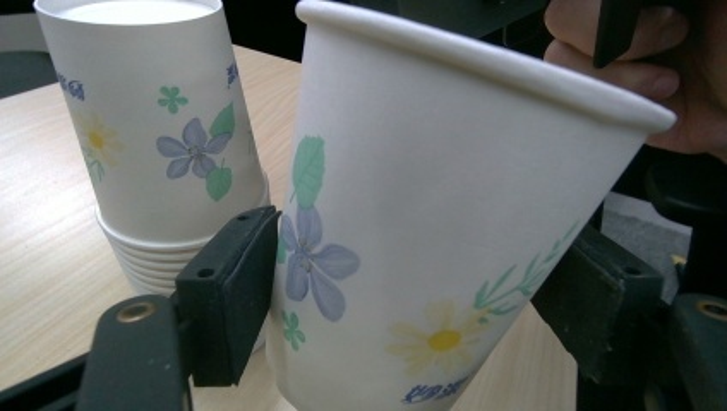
Q1. Q: distance between the spot at pixel <93, 89> and the spot at pixel <323, 261>? I need it in inches. Spell it out.
A1. four inches

Q2. what is distance of the spot at pixel <383, 362> to the camera
I need it in inches. Spell it out.
A2. three inches

Q3. The spot at pixel <59, 163> closer than 20 inches to the lens? Reply YES or NO.
A3. YES

Q4. How far is the spot at pixel <300, 362> from me, looking through this camera? I need it in inches. Spell it out.
A4. three inches

